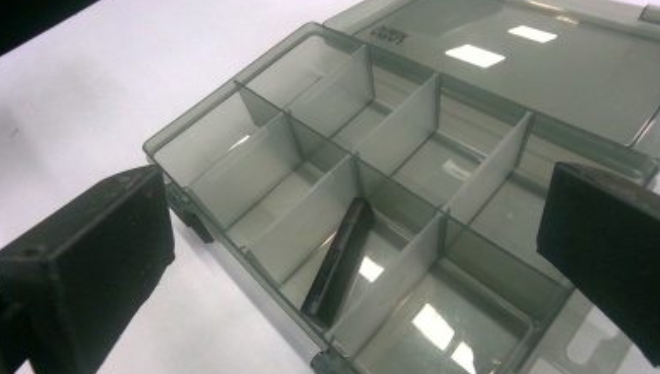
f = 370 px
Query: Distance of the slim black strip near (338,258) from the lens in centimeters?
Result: 16.5 cm
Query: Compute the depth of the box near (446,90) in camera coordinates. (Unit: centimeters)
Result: 18.9 cm
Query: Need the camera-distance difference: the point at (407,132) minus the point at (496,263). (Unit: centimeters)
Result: 5.5 cm
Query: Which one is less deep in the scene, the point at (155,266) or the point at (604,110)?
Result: the point at (155,266)
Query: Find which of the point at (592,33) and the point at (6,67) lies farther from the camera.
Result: the point at (6,67)
